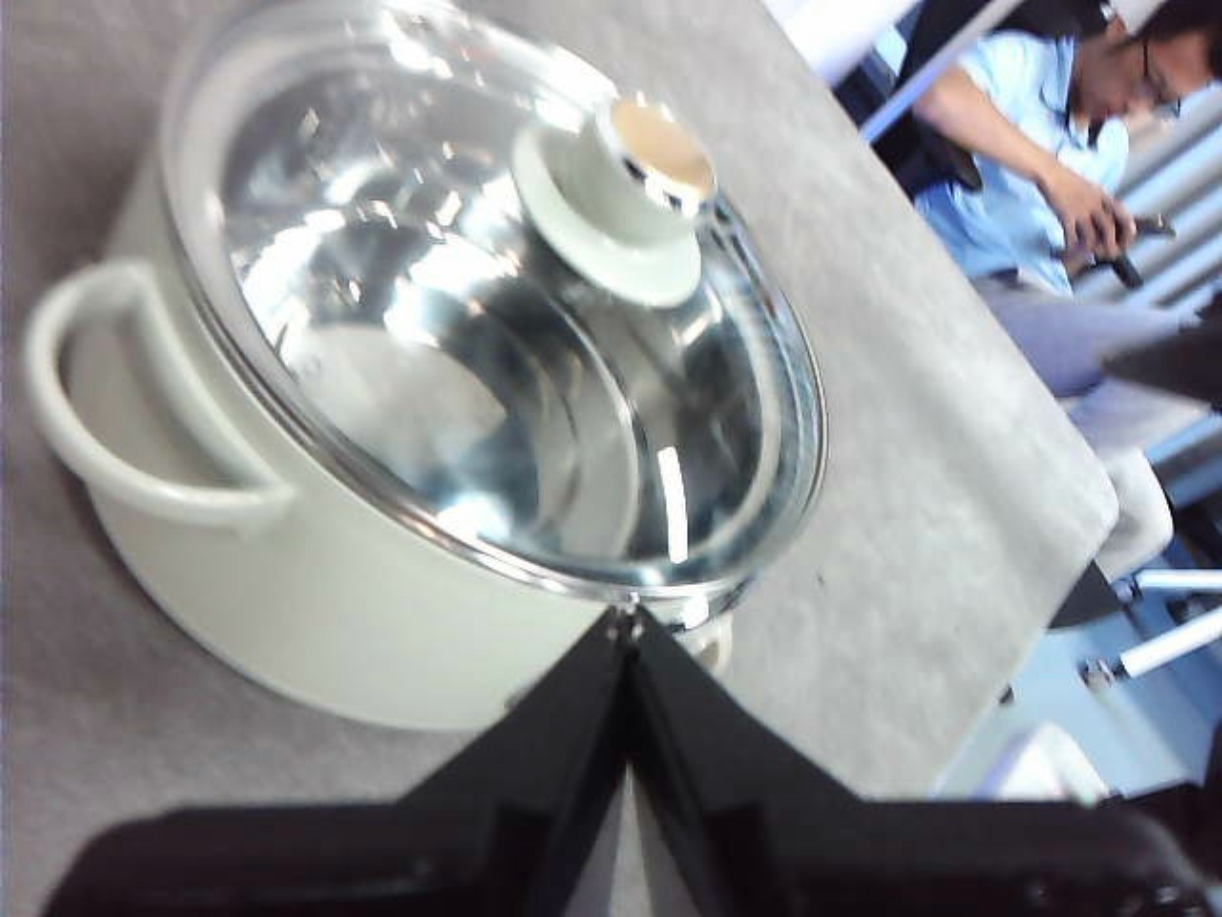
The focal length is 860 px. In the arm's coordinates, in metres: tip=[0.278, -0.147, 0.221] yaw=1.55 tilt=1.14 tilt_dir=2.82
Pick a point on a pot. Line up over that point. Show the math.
Pot: pixel (344, 574)
Spot straight below the gripper: (260, 912)
Offset right in the image ~ -0.022 m, after correcting for the viewing angle (in raw pixels, the point is right of the landing spot)
Offset up in the image ~ 0.056 m
Image right, in the arm's axes = (cos(yaw), sin(yaw)) = (cos(1.55), sin(1.55)) = (0.021, 1.000)
Image up, in the arm's axes = (-sin(yaw), cos(yaw)) = (-1.000, 0.021)
Move = offset right * image right + offset up * image up = -0.022 * (0.021, 1.000) + 0.056 * (-1.000, 0.021) = (-0.056, -0.021) m
New position = tip + move = (0.278, -0.147) + (-0.056, -0.021) = (0.222, -0.168) m
Distance to move = sqrt((-0.056)**2 + (-0.021)**2) = 0.060 m
Lined up already (within 0.02 m)? 0.060 >= 0.02, so no
